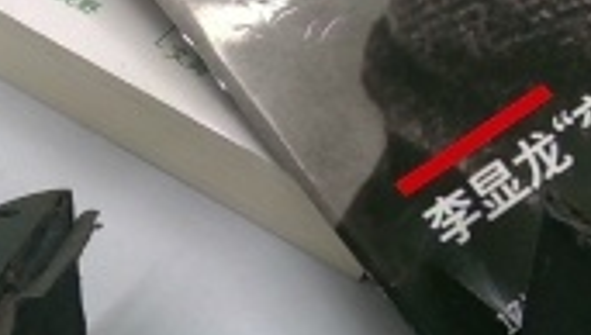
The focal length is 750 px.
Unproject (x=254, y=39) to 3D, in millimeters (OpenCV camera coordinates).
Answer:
(-7, -20, 120)

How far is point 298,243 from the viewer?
12.5 centimetres

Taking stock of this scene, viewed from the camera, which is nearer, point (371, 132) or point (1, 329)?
point (1, 329)

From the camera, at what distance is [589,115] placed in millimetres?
122

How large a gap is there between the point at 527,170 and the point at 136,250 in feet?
0.206

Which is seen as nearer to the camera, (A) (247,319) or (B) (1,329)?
(B) (1,329)

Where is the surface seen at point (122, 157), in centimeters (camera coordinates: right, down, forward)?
(-3.1, -0.2, 13.3)

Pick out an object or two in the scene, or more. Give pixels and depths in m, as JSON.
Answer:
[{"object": "magazine", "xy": [568, 50], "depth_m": 0.127}, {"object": "thick white book", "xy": [98, 32], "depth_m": 0.126}]

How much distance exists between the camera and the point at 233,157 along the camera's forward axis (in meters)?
0.119

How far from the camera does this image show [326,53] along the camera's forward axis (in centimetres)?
12.0

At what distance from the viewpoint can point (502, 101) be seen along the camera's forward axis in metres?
0.121

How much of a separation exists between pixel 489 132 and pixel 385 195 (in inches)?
0.78

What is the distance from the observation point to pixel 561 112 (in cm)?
12.2

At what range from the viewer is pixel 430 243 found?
0.110 metres

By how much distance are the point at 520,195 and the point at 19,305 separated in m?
0.074

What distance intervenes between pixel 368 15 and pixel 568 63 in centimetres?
3.3

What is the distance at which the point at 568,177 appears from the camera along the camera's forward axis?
0.113 m

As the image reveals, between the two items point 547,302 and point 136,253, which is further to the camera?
point 136,253
